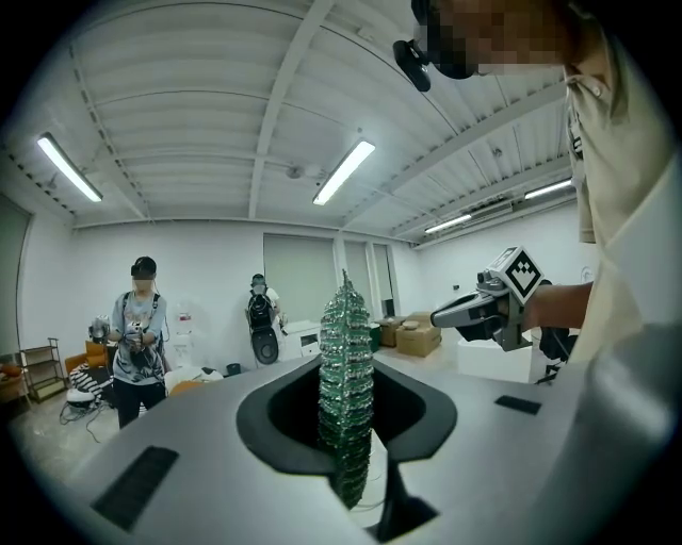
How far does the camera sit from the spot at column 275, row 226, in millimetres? Approximately 3043mm.
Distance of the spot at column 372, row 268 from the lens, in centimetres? 416.8cm, roughly.
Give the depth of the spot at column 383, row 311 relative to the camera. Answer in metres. Depth: 4.284m.
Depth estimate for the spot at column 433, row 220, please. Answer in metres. 3.462m, roughly.
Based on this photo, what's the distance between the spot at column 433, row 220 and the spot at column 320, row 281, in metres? Roughly 3.043m.
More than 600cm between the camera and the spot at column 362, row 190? nope
